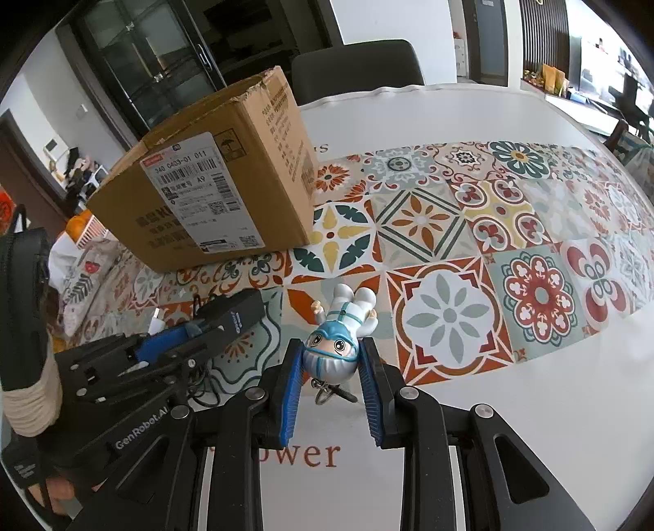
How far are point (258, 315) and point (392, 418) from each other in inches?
6.44

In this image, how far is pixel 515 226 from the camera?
0.648ft

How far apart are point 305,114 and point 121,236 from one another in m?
0.427

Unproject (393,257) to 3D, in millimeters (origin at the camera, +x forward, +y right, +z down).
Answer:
(216, 55, -21)

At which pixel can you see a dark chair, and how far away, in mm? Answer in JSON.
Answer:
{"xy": [355, 68], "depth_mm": 523}

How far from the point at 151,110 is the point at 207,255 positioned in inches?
68.69

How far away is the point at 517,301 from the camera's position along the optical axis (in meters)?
0.165

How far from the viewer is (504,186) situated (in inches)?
8.83

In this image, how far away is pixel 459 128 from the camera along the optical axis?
0.989 ft

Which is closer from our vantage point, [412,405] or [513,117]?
[412,405]

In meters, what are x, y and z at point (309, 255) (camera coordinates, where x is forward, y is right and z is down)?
(0.241, -0.020, -0.025)

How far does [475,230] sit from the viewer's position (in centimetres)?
20.8

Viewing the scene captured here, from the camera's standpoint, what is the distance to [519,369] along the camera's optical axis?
0.459 ft

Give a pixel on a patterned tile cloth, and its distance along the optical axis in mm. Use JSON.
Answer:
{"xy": [449, 253], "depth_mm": 203}

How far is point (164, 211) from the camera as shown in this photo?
0.192 metres

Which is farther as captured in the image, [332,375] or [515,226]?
[515,226]

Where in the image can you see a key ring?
(327, 394)

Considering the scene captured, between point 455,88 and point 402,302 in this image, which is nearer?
point 402,302

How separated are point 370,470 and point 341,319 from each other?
11.7 cm

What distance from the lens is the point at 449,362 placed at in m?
0.161
